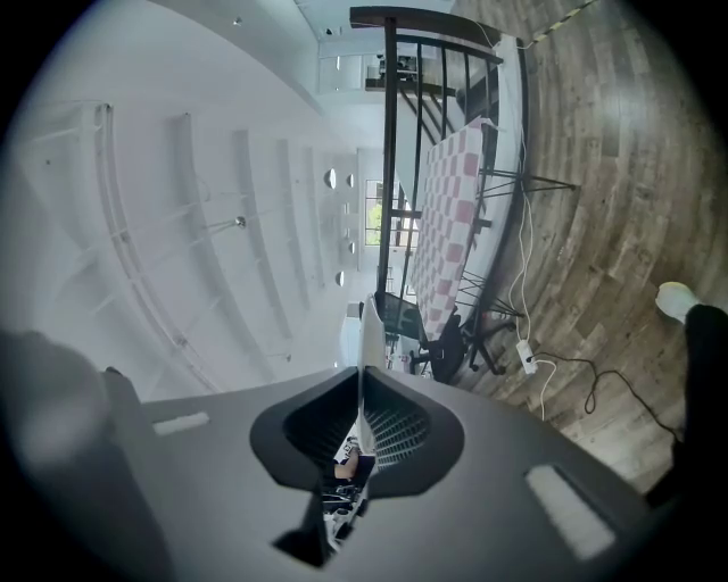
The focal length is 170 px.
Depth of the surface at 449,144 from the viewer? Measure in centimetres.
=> 63.1 centimetres
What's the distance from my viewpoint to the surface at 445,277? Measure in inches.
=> 31.7 inches
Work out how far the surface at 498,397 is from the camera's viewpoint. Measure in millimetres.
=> 1120 millimetres
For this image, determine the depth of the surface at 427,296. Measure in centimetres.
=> 104.4 centimetres
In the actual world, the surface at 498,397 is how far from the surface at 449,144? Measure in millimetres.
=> 1862 millimetres
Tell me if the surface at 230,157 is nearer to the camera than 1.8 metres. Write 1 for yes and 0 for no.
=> 0
